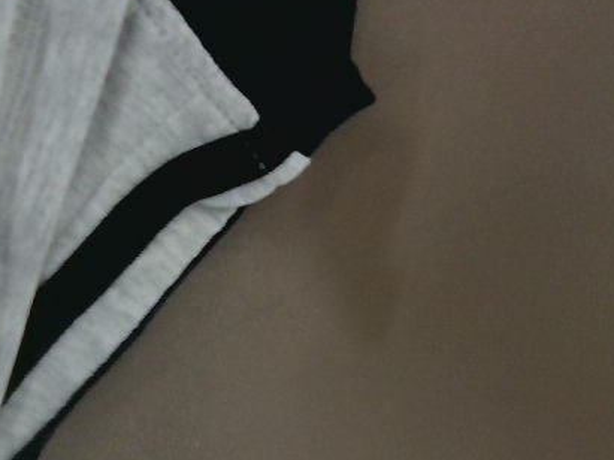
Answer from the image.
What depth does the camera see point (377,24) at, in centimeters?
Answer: 15.8 centimeters
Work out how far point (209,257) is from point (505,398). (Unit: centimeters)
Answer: 10.7 centimeters
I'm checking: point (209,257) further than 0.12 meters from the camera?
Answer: yes
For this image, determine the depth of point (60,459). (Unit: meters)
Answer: 0.171 meters
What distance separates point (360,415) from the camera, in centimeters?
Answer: 19.8 centimeters
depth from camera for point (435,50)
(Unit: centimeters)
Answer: 16.6 centimeters
